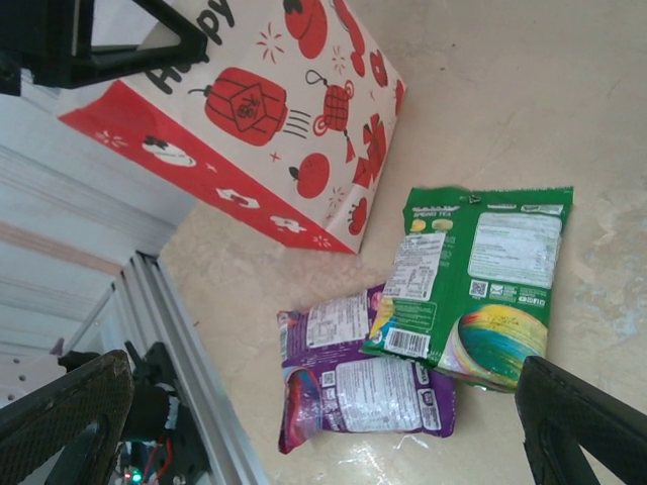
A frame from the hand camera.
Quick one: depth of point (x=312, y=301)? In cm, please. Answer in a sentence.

Measured from the camera, point (x=312, y=301) is 42.5 centimetres away.

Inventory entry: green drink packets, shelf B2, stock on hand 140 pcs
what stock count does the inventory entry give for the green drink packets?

The entry lists 140 pcs on hand.

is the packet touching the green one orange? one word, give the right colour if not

Purple

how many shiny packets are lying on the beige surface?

There are two packets lying on it.

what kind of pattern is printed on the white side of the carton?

It has red festive drawings on it, including a lantern and round fruit.

